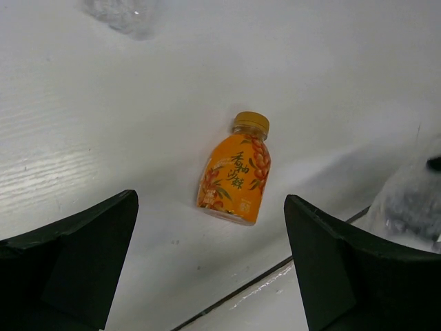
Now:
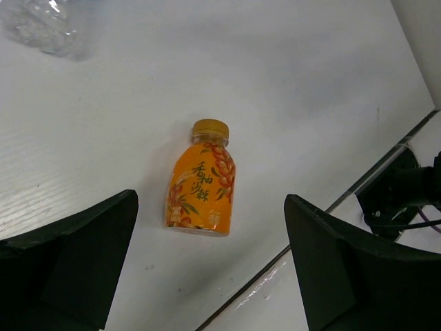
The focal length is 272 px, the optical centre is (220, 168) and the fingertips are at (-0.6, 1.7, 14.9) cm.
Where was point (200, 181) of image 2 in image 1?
[237, 170]
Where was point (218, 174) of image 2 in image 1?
[255, 166]
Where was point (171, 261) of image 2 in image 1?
[197, 239]
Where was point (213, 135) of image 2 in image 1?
[255, 128]
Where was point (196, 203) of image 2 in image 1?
[230, 189]
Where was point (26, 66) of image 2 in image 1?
[95, 38]
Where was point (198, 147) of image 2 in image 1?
[238, 137]
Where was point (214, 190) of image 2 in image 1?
[249, 180]
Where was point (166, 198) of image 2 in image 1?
[201, 180]
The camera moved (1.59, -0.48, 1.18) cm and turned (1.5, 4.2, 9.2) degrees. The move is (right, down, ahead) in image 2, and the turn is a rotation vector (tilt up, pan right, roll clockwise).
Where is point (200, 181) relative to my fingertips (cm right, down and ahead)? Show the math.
Same point in image 1: (237, 170)
Lens distortion: small
Corrected for the turn = (237, 170) rotated by (-1.5, -4.2, -9.2) degrees = (218, 176)
Disparity in x = 218 − 200 = 18 px
Pixels from centre = 218 − 220 = -2 px
Depth = (focal length × move right − pixels from centre × move ahead) ÷ disparity = (272 × 1.59 − (-2) × 1.18) ÷ 18 = (432.48 − (-2.36)) ÷ 18 = 434.84 ÷ 18 = 24.2 cm
Right of the camera = (x − centre x) × depth ÷ focal length = (200 − 220) × 24.2 ÷ 272 = -1.8 cm
Down from the camera = (y − centre y) × depth ÷ focal length = (181 − 168) × 24.2 ÷ 272 = 1.2 cm
From the fingertips = (right, down, depth) − fingertips = (-1.8, 1.2, 24.2) − (-0.6, 1.7, 14.9) = (-1.2, -0.5, 9.3) cm
Is that point where the fingertips would close? no
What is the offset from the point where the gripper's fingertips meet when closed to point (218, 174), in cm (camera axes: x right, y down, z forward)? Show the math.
Same point in image 1: (255, 166)
Lens distortion: small
Corrected for the turn = (255, 166) rotated by (-1.5, -4.2, -9.2) degrees = (235, 169)
Disparity in x = 235 − 218 = 17 px
Pixels from centre = 235 − 220 = 15 px
Depth = (focal length × move right − pixels from centre × move ahead) ÷ disparity = (272 × 1.59 − 15 × 1.18) ÷ 17 = (432.48 − 17.7) ÷ 17 = 414.78 ÷ 17 = 24.4 cm
Right of the camera = (x − centre x) × depth ÷ focal length = (218 − 220) × 24.4 ÷ 272 = -0.2 cm
Down from the camera = (y − centre y) × depth ÷ focal length = (174 − 168) × 24.4 ÷ 272 = 0.5 cm
From the fingertips = (right, down, depth) − fingertips = (-0.2, 0.5, 24.4) − (-0.6, 1.7, 14.9) = (0.4, -1.2, 9.5) cm
Is that point where the fingertips would close? no
